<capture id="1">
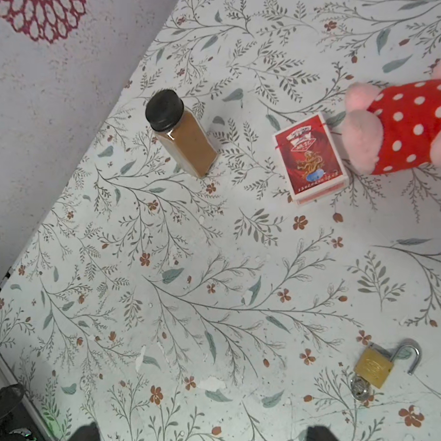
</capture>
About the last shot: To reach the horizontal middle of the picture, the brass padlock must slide left.
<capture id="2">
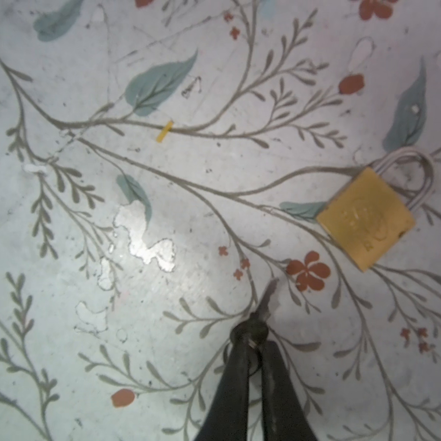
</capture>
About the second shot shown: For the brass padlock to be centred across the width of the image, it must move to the left.
